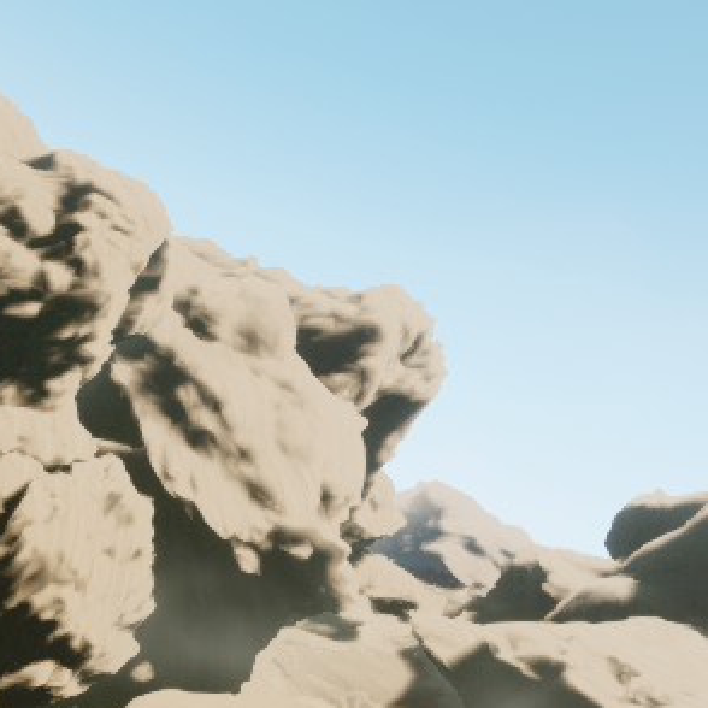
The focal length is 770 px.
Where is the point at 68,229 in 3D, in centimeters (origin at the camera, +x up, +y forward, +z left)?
(788, 5255, 1921)

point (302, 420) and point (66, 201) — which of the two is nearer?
point (66, 201)

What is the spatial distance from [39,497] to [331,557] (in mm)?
28263

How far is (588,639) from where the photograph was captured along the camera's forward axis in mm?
64572

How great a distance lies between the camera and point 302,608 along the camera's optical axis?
213 feet

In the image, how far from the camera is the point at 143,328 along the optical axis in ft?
201

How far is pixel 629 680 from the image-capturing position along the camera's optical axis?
60.5 metres

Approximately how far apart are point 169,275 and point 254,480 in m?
19.8

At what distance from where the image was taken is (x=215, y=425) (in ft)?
231

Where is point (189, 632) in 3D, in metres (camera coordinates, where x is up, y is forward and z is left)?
(-23.20, 60.48, 13.68)

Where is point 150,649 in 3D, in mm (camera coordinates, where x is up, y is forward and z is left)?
(-24075, 58935, 16526)

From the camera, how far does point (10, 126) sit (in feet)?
237

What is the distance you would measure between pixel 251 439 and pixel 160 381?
10.9m

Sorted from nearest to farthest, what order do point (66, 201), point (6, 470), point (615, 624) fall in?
point (6, 470) → point (66, 201) → point (615, 624)

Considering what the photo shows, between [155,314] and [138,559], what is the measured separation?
764 inches

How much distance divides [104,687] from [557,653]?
37.6 metres

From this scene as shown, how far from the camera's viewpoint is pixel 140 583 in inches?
2255

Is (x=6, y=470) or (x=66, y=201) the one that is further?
(x=66, y=201)

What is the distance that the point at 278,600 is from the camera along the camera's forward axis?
65130mm

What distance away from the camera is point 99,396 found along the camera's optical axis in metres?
74.5

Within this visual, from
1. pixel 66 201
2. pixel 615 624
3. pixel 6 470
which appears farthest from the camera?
pixel 615 624

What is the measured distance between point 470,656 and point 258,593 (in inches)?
794

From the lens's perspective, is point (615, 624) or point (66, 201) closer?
point (66, 201)
